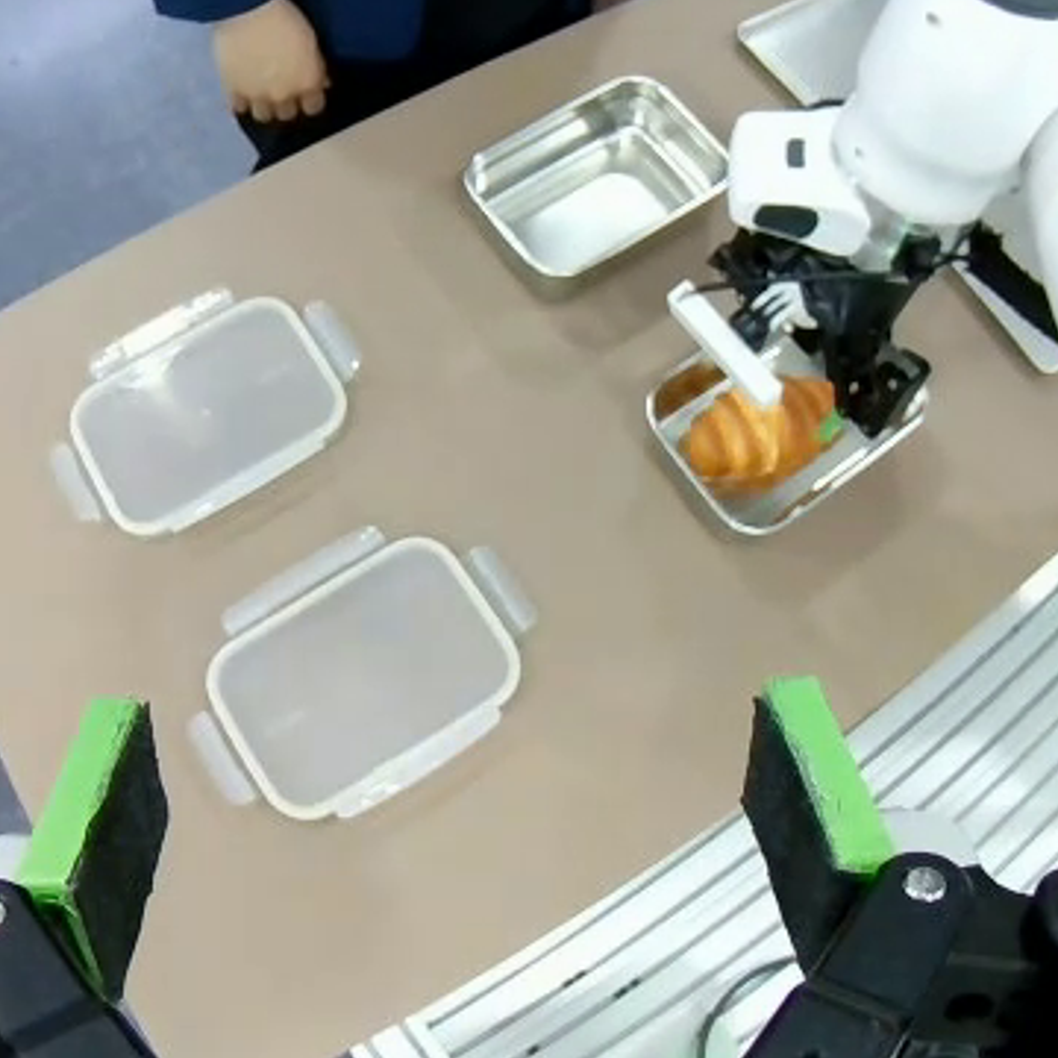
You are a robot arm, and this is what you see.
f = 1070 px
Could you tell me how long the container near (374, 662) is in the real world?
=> 9.4 inches
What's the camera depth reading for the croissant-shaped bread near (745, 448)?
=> 27.7 inches
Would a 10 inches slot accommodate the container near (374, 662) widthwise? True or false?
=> True
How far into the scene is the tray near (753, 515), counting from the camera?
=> 28.3 inches
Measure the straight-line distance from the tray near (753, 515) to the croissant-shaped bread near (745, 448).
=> 2.0 inches
